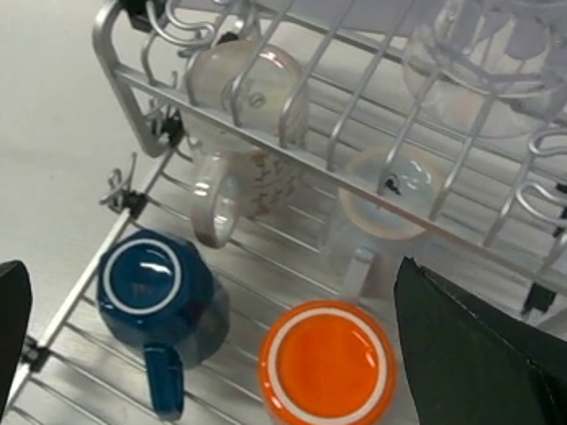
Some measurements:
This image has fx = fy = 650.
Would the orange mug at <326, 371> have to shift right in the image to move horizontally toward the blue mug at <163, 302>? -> no
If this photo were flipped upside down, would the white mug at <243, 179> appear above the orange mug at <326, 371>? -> no
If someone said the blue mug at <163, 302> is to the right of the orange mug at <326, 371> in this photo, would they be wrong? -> yes
